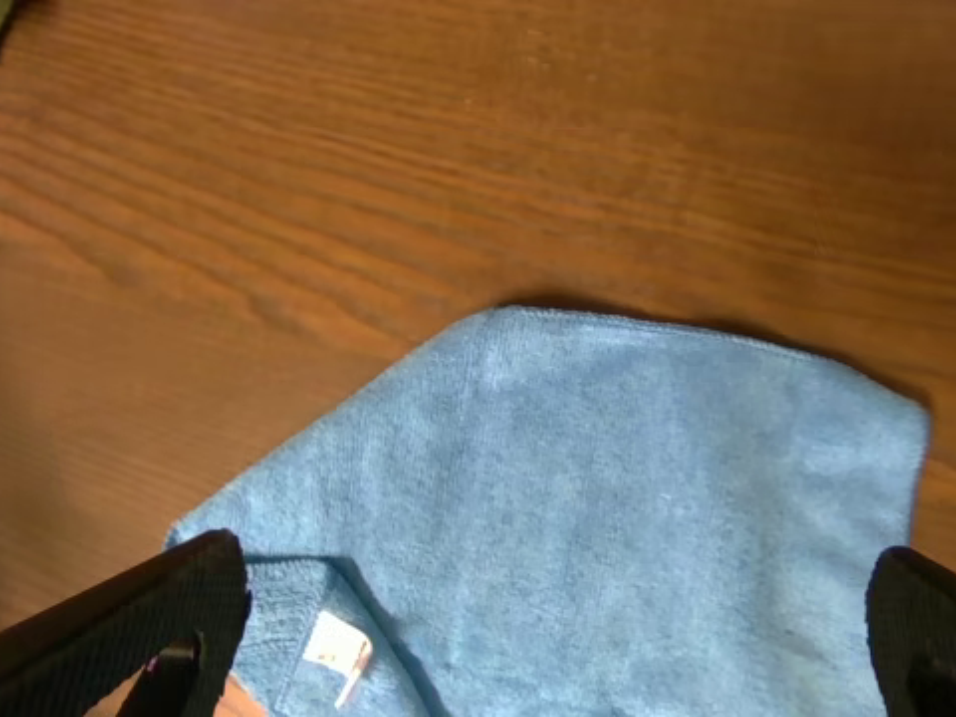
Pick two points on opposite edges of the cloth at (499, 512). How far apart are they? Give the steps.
Real size ≈ 29.7 cm
Edges: (192, 512), (909, 512)
Apparent size = 909 - 192 = 717 px
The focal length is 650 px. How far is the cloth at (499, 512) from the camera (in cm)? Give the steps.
Distance from the camera = focal length × real size / apparent size = 650 × 29.7 / 717 = 26.9 cm
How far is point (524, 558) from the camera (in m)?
0.262
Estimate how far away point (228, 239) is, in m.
0.299
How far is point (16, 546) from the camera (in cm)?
31.3
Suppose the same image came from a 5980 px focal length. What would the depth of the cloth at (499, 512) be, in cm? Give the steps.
Distance from the camera = focal length × real size / apparent size = 5980 × 29.7 / 717 = 247.7 cm
